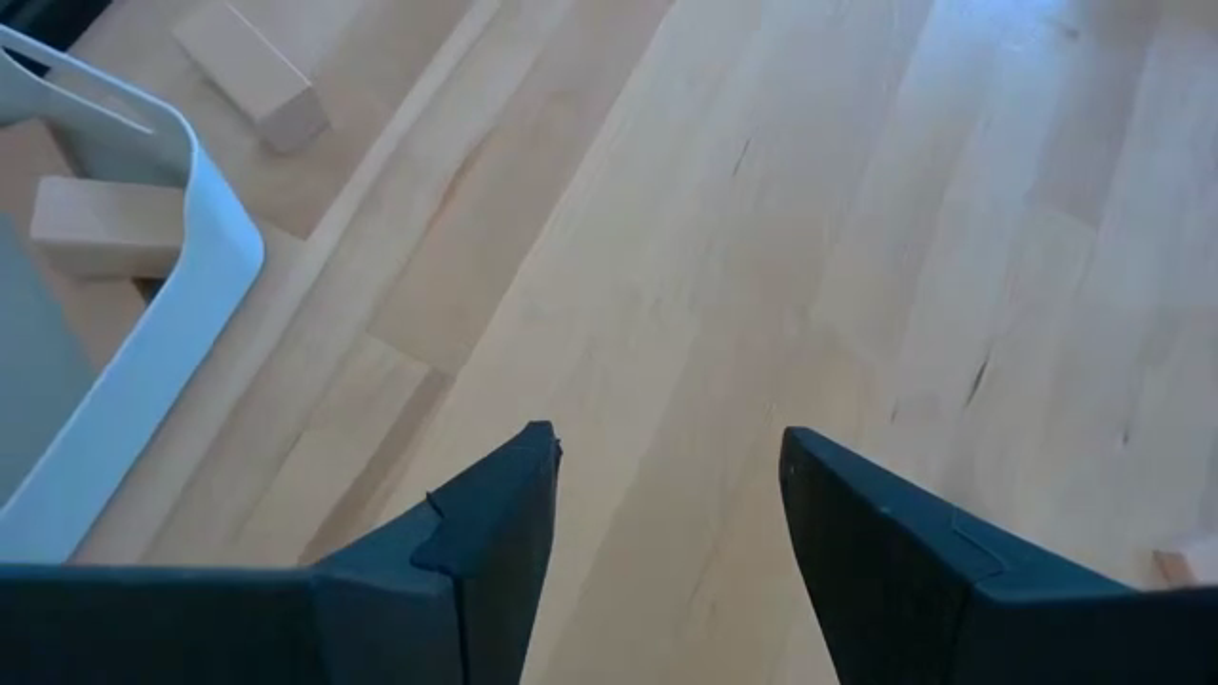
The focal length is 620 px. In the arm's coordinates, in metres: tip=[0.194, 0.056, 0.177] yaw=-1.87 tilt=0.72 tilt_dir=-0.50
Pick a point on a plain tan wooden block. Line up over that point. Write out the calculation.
Plain tan wooden block: at (263, 84)
Going straight down, the gripper lands at: (571, 532)
Error right in the image: about -0.149 m
Error up in the image: about 0.188 m
Image right, in the arm's axes = (cos(yaw), sin(yaw)) = (cos(-1.87), sin(-1.87)) = (-0.295, -0.956)
Image up, in the arm's axes = (-sin(yaw), cos(yaw)) = (0.956, -0.295)
Move = error right * image right + error up * image up = -0.149 * (-0.295, -0.956) + 0.188 * (0.956, -0.295) = (0.224, 0.087) m
Target = tip + move = (0.194, 0.056) + (0.224, 0.087) = (0.418, 0.143) m
Length of the move = sqrt(0.224^2 + 0.087^2) = 0.240 m
Lined up before moving (within 0.02 m)? 0.240 >= 0.02, so no
